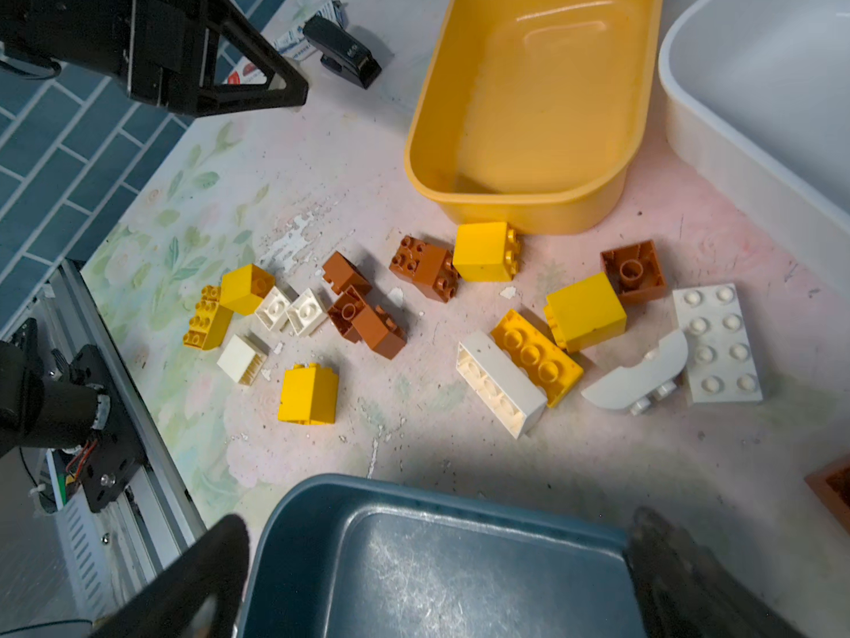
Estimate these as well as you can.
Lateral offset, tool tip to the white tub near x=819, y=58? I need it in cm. right by 26.4 cm
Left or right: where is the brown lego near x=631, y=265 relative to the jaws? right
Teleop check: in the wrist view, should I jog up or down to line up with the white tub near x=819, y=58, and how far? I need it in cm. up by 11.1 cm
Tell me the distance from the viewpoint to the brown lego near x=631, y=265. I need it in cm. 25.1 cm
